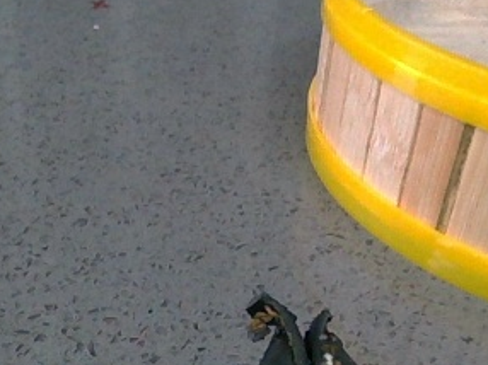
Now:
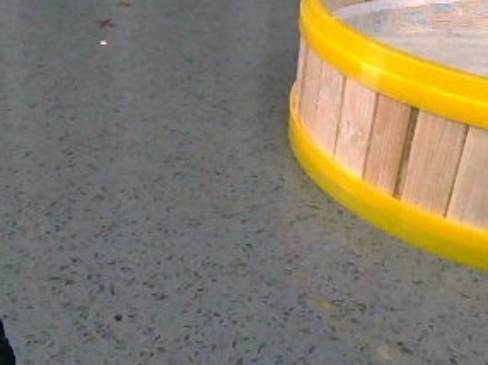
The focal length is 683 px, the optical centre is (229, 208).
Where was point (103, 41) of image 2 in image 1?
[95, 25]
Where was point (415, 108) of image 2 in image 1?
[470, 125]
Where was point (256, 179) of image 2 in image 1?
[269, 198]
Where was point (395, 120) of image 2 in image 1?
[442, 138]
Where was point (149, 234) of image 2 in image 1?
[139, 271]
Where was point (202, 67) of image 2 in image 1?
[206, 56]
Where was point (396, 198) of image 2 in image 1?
[440, 232]
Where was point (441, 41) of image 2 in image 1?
[480, 31]
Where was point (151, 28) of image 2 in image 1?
[149, 9]
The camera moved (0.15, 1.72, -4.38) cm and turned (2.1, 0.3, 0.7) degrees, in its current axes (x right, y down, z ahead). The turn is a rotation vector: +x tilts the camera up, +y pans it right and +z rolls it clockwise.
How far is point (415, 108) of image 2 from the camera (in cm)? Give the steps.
Same point in image 1: (470, 125)
Lens distortion: small
Without the rotation = (470, 125) rotated by (-2.1, -0.3, -0.7) degrees = (464, 148)
Disparity in x = 464 − 415 = 49 px
Pixels from centre = 464 − 229 = 235 px
Depth = (focal length × move right − pixels from centre × move ahead) / disparity = (683 × 0.15 − 235 × (-4.38)) / 49 = (102.45 − (-1029.3)) / 49 = 1131.75 / 49 = 23.1 cm
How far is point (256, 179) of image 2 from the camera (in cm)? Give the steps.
Same point in image 1: (269, 198)
Lens distortion: small
Without the rotation = (269, 198) rotated by (-2.1, -0.3, -0.7) degrees = (265, 223)
Disparity in y = 223 − 179 = 44 px
Pixels from centre = 223 − 208 = 15 px
Depth = (focal length × move down − pixels from centre × move ahead) / disparity = (683 × 1.72 − 15 × (-4.38)) / 44 = (1174.76 − (-65.7)) / 44 = 1240.46 / 44 = 28.2 cm
